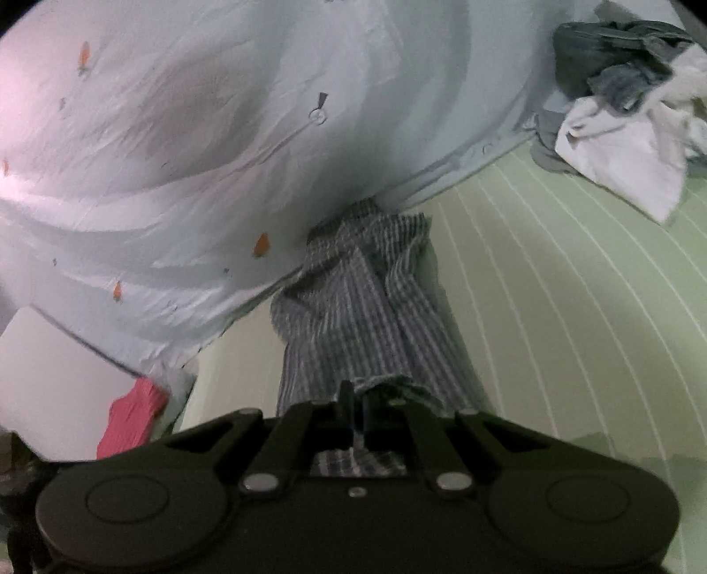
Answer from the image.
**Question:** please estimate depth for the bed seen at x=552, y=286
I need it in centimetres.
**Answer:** approx. 27.3 cm

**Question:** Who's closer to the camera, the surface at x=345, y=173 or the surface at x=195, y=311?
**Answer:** the surface at x=345, y=173

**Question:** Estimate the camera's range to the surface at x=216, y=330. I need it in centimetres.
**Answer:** approx. 76.4 cm

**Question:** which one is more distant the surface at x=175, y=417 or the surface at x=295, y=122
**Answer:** the surface at x=175, y=417

